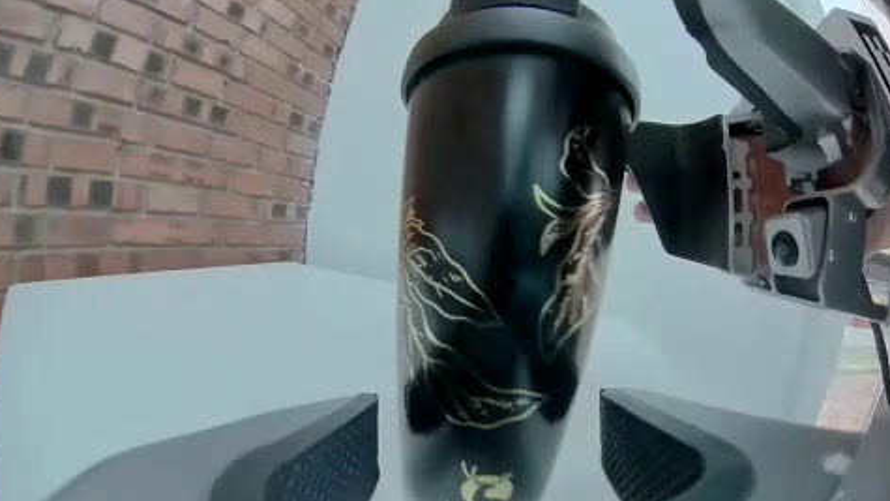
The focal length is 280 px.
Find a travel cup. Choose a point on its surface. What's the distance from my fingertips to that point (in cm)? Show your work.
Where the fingertips would meet: pixel (506, 386), depth ≈ 11.0 cm
Travel cup: pixel (510, 271), depth ≈ 7.4 cm
Forward = object depth − fingertip depth = 7.4 − 11.0 = -3.6 cm
Right of the fingertips ≈ -0.2 cm
Down from the fingertips ≈ -5.0 cm
Distance = √(forward² + right² + down²) = √((-3.6)² + (-0.2)² + (-5.0)²) = 6.2 cm
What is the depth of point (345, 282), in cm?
54.5
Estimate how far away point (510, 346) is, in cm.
7.7
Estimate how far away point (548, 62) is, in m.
0.066
